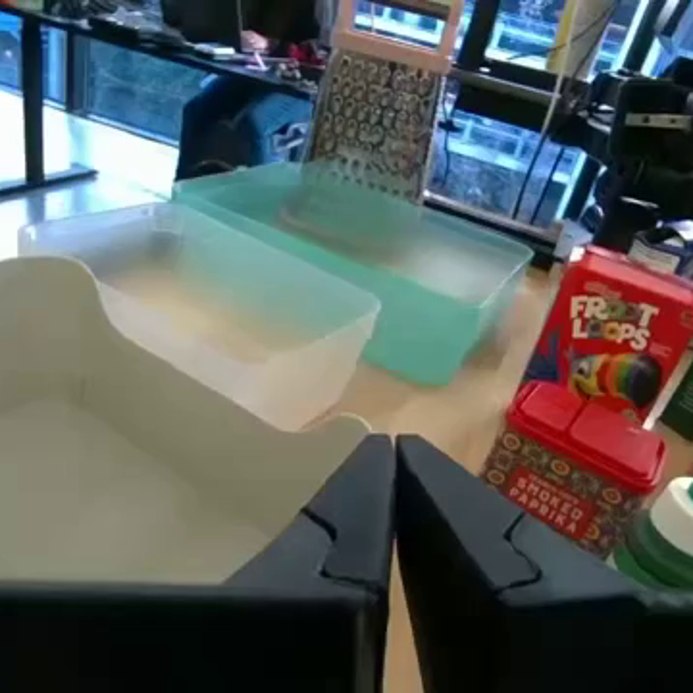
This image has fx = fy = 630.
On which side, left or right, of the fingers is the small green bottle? My answer: right.
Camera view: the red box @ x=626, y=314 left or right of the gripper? Confirmed: right.
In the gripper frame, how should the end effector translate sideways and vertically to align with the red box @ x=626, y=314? The gripper should go 5.9 in right and 1.6 in down.
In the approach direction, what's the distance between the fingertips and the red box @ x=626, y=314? That'd be 9.0 in.
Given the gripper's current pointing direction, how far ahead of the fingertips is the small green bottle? Around 3.2 in forward.
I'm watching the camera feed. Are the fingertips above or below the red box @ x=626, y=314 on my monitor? In the photo, the fingertips are below the red box @ x=626, y=314.
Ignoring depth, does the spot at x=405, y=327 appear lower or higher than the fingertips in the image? The spot at x=405, y=327 is higher in the image.
